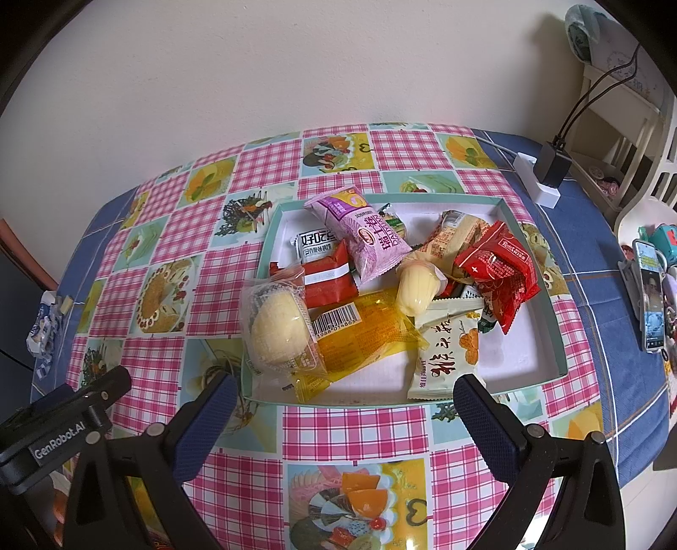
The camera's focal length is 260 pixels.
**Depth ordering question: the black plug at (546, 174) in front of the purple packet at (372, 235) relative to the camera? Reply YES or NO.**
NO

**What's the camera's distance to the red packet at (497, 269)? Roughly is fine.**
180 mm

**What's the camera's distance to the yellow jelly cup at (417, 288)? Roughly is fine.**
211 mm

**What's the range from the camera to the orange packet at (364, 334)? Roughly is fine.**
197 mm

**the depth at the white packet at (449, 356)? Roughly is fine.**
193 mm

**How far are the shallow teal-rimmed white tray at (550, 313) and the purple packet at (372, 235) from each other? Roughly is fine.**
195 mm

